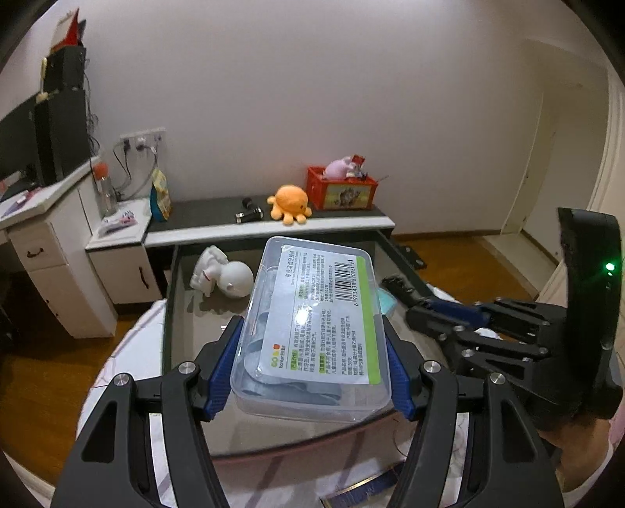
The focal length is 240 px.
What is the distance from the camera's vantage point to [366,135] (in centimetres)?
122.3

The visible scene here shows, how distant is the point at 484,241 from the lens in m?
2.208

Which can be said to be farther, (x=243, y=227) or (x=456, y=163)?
(x=456, y=163)

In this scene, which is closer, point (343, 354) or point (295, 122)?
point (343, 354)

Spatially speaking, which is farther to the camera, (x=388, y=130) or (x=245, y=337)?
(x=388, y=130)

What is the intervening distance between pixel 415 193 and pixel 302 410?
5.877ft

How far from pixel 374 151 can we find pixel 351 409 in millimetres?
1459

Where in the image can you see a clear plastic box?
(312, 332)

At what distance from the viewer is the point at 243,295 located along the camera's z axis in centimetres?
26.3

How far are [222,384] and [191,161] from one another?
120.4 centimetres

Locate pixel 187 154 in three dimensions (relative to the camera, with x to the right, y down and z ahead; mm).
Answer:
(-582, -498, 993)

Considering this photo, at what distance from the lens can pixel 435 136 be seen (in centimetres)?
134.0

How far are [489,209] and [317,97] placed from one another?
7.282 feet

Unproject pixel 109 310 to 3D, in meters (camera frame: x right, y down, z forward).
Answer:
(-0.969, 0.259, 0.867)

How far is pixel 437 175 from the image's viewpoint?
1.557 metres

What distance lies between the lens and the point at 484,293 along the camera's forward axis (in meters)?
1.477

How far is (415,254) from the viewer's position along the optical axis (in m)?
1.703

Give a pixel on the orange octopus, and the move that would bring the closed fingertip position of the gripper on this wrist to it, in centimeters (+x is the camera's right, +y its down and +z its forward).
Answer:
(290, 203), offset (-7.2, -26.7, 88.8)

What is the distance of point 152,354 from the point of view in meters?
0.202
